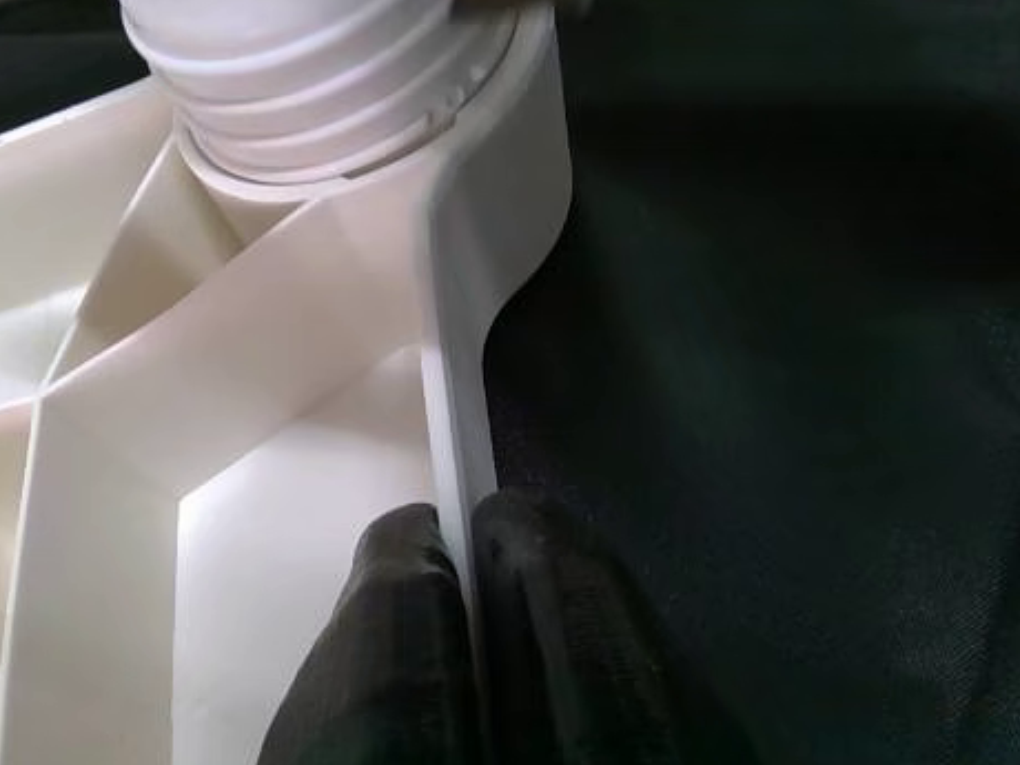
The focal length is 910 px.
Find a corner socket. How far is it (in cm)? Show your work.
Position in the image: (342, 111)
Endpoints: (154, 75), (486, 75)
Size in pixels = 486 − 154 = 332 px
True size ≈ 4.3 cm
Depth = focal length × true size ÷ size in pixels = 910 × 4.3 ÷ 332 = 11.8 cm
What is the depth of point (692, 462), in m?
0.13
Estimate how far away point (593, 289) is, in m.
0.15
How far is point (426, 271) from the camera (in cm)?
11.1
